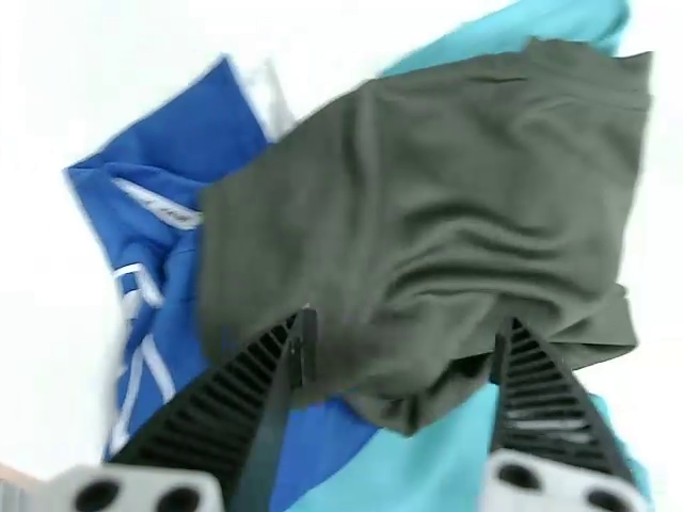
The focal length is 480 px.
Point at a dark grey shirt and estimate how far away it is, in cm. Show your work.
Pixel: (427, 213)
Edge pixels: (201, 230), (622, 240)
Size in pixels = √((622 - 201)² + (240 - 230)²) = 421 px
Actual size ≈ 19.9 cm
Depth = focal length × actual size / size in pixels = 480 × 19.9 / 421 = 22.7 cm
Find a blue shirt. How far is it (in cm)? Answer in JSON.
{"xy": [161, 204], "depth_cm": 25.4}
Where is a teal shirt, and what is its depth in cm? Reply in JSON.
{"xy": [448, 474], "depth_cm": 24.8}
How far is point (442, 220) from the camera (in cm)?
22.2
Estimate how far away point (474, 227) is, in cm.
21.9
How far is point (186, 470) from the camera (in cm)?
8.0
